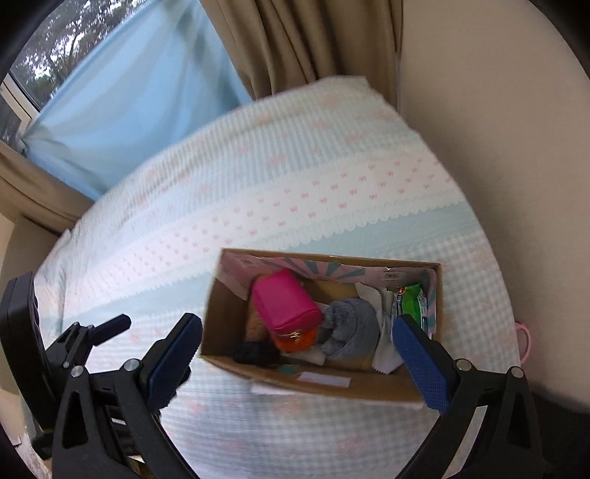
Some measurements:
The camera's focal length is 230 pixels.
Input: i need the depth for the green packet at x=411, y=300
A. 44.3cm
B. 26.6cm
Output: B
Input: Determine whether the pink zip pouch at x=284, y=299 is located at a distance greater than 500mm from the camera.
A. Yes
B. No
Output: B
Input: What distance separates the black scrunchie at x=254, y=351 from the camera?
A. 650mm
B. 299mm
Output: B
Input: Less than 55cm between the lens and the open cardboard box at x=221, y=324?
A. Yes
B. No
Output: A
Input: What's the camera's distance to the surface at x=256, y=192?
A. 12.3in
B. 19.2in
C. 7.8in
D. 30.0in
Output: B
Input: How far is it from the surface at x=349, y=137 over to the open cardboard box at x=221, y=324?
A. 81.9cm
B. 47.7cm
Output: B
